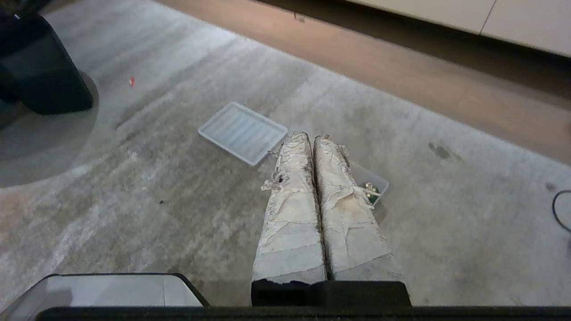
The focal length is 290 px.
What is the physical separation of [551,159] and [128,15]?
203.6 centimetres

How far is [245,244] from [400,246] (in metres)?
0.40

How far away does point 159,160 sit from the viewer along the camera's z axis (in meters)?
0.95

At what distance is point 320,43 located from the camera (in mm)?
1294

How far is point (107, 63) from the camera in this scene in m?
1.33

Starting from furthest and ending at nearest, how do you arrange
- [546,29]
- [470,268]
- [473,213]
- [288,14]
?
[288,14], [546,29], [473,213], [470,268]

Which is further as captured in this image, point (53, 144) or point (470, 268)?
point (53, 144)

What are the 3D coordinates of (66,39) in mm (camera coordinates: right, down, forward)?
(-1163, -654, 1503)

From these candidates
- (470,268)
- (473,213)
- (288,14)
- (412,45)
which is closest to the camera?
(470,268)

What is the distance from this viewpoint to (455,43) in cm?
120.5

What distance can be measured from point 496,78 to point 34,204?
1.64 m

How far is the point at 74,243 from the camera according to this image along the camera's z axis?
2.590 ft

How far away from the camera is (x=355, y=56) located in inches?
47.84

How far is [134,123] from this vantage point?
1065 mm

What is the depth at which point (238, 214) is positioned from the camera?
803mm

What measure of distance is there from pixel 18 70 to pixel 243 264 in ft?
3.30

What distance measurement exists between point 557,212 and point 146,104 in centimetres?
136.3

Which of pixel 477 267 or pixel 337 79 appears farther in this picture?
pixel 337 79

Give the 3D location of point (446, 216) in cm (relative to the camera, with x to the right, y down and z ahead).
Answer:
(42.5, 14.2, 75.2)

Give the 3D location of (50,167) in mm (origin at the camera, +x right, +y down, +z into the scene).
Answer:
(-801, 16, 967)

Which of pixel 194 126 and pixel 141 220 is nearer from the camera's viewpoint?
pixel 141 220

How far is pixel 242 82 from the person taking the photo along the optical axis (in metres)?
1.16

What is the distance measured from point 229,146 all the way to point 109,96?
0.62m
